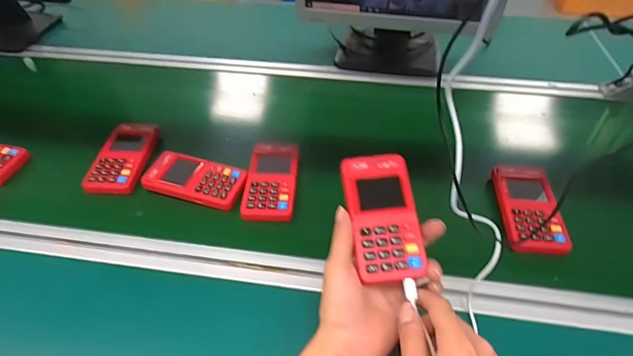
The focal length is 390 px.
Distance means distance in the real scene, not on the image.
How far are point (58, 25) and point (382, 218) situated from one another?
0.94 meters

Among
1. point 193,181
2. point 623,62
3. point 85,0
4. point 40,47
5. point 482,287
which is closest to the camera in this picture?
point 193,181

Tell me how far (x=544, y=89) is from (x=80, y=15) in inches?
40.84

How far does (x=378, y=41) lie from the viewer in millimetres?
825

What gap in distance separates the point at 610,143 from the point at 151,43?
42.03 inches

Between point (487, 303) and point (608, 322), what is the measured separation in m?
0.16

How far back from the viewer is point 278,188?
1.775ft

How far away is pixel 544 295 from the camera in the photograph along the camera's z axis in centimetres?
56.7

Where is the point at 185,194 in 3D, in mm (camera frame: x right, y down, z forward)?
(-180, 22, 544)

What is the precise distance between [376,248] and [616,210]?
646mm

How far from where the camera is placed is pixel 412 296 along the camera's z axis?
1.261ft

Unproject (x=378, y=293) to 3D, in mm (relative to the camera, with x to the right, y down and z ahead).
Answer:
(63, 117, 400)

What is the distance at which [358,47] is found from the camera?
84.0 centimetres

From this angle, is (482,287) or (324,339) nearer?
(324,339)

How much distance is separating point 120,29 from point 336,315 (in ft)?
3.09

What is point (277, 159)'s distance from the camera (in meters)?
0.58

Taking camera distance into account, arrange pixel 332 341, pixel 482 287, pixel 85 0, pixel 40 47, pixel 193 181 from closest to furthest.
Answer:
pixel 332 341
pixel 193 181
pixel 482 287
pixel 40 47
pixel 85 0

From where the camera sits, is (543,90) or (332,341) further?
(543,90)

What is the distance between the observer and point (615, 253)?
2.506 ft

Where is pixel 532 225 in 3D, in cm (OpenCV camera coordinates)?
(27.0, 6.0, 49.4)

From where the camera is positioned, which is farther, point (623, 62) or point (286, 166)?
point (623, 62)

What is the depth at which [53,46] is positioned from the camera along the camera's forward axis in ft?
2.96

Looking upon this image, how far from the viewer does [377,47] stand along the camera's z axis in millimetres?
828
